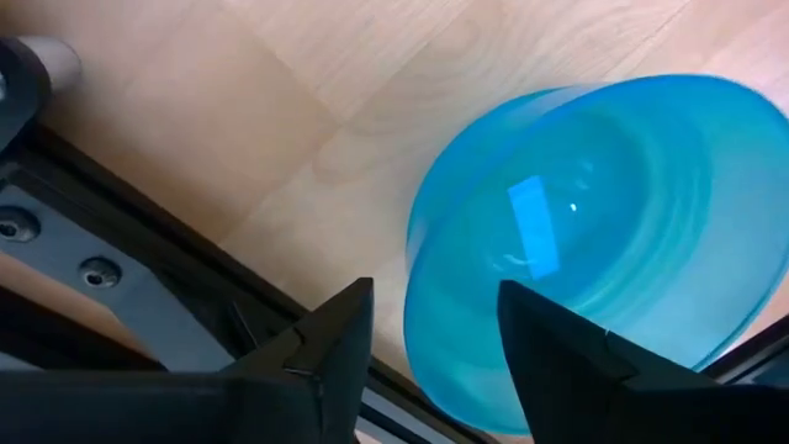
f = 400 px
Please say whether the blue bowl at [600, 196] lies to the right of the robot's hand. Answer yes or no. Yes.
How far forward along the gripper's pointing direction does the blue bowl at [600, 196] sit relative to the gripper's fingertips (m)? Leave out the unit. 0.038
